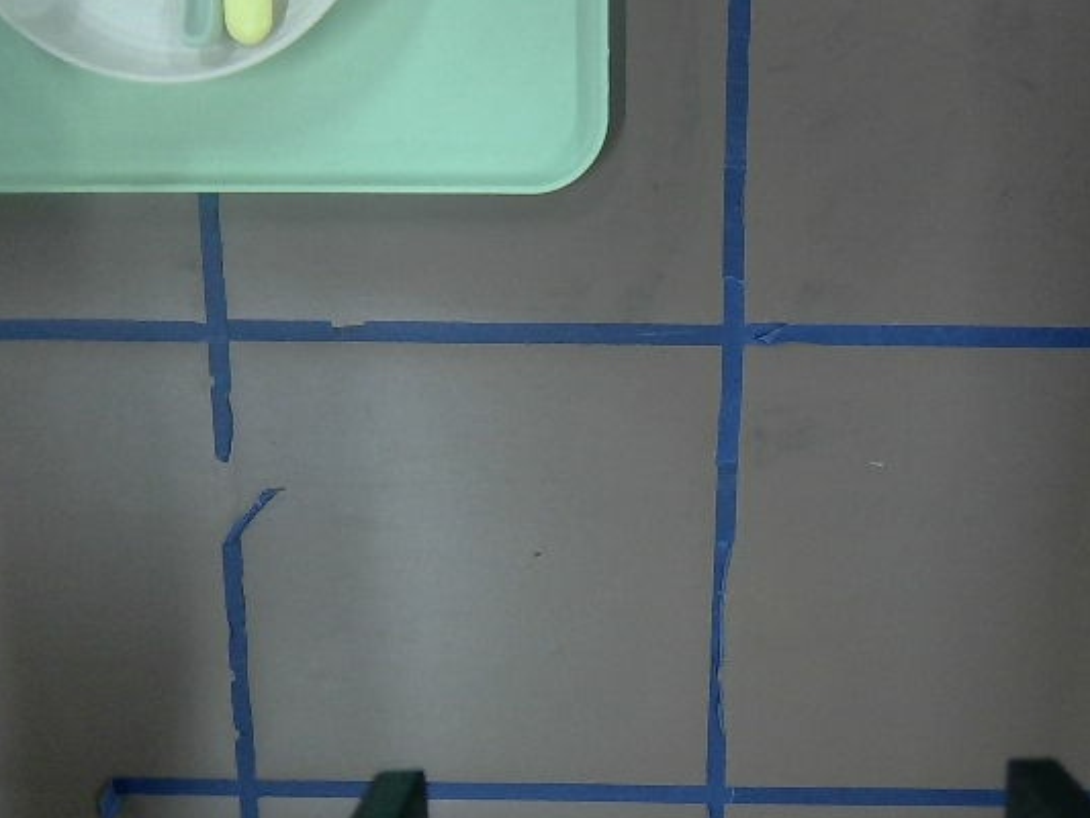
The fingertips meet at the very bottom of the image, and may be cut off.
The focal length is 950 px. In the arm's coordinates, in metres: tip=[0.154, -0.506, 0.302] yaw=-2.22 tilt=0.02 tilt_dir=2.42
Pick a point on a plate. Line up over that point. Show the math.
Plate: pixel (107, 11)
Going straight down, the gripper lands at: (671, 487)
Offset right in the picture ≈ -0.245 m
Offset up in the picture ≈ 0.223 m
Picture right, in the arm's axes = (cos(yaw), sin(yaw)) = (cos(-2.22), sin(-2.22)) = (-0.605, -0.797)
Picture up, in the arm's axes = (-sin(yaw), cos(yaw)) = (0.797, -0.605)
Move = offset right × picture right + offset up × picture up = -0.245 × (-0.605, -0.797) + 0.223 × (0.797, -0.605) = (0.326, 0.060) m
Goal = tip + move = (0.154, -0.506) + (0.326, 0.060) = (0.480, -0.446) m
Length of the move = √(0.326² + 0.060²) = 0.331 m
Lined up already (within 0.02 m)? 0.331 ≥ 0.02, so no
